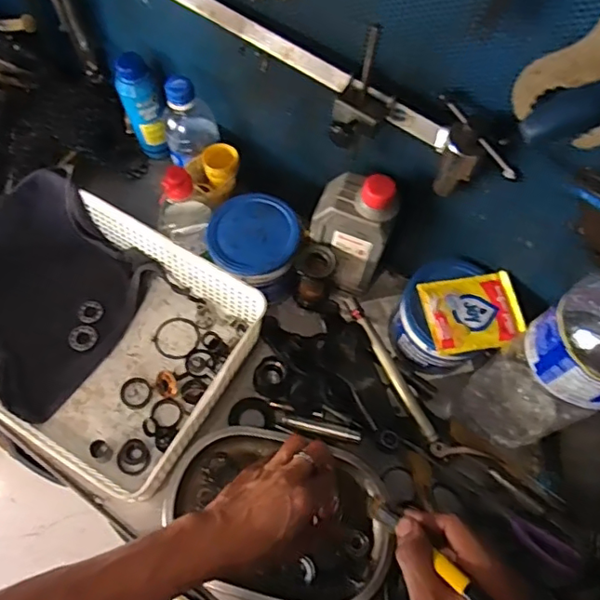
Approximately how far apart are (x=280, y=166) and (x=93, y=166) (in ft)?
0.915

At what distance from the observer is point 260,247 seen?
1.970 ft

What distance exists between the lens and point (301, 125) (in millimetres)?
583

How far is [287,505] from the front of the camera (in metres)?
0.473

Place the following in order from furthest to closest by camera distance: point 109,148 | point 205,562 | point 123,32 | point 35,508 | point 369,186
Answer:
point 35,508 → point 109,148 → point 123,32 → point 369,186 → point 205,562

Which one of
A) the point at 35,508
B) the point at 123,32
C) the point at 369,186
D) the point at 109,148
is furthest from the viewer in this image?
the point at 35,508

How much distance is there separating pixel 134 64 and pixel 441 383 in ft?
1.665

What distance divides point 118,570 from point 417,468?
31.4cm

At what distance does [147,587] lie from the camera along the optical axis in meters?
0.415

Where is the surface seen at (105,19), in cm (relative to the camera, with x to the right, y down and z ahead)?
(-23.3, -33.6, 64.1)

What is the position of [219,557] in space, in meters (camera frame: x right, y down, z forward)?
(-0.067, 0.213, 0.448)

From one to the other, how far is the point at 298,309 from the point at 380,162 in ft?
0.696

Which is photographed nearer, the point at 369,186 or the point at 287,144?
the point at 369,186

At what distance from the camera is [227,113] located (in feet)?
2.105

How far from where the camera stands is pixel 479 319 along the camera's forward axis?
566 millimetres

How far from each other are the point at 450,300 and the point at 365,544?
0.262 m

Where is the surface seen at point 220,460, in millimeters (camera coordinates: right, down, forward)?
(-84, 170, 574)

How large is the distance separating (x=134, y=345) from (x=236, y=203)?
203 millimetres

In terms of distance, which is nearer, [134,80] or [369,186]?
[369,186]

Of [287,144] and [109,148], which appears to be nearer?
[287,144]

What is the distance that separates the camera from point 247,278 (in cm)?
59.5

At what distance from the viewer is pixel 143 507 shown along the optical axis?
0.555 meters

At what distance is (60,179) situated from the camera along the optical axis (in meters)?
0.626
